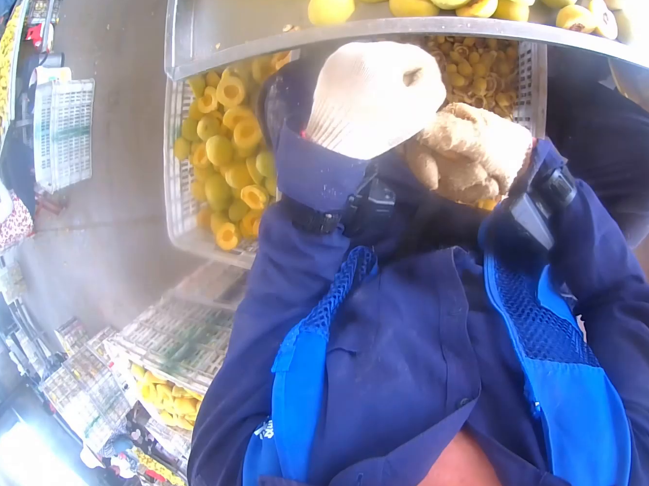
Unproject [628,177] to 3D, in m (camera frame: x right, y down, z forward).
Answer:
(0.378, -0.076, 0.223)

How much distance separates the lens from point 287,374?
0.217 meters

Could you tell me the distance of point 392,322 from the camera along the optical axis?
243mm

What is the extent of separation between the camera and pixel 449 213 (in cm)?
37.2

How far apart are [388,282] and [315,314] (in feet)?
0.287

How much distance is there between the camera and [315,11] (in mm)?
321

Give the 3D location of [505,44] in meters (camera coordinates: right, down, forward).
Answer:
(0.368, -0.424, 0.444)

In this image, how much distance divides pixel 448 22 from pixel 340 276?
32.4 centimetres

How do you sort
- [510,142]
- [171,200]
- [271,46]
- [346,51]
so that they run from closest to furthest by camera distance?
[346,51], [510,142], [271,46], [171,200]

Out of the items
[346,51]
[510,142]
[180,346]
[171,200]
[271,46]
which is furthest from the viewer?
[171,200]

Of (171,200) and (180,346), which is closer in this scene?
(180,346)

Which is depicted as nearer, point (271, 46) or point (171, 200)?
point (271, 46)

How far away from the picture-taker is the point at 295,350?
23.7 centimetres

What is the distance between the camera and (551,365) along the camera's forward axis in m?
0.163

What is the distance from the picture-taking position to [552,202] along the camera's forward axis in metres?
0.238

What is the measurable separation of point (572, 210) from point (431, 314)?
0.605 feet

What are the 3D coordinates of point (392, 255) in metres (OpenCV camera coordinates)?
(0.086, 0.016, 0.373)

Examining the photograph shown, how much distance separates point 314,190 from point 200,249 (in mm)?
592

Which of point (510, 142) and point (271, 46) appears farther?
point (271, 46)

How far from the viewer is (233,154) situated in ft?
2.124

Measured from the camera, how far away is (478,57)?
472 millimetres

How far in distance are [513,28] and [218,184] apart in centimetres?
69.8

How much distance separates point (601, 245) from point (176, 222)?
2.876 ft
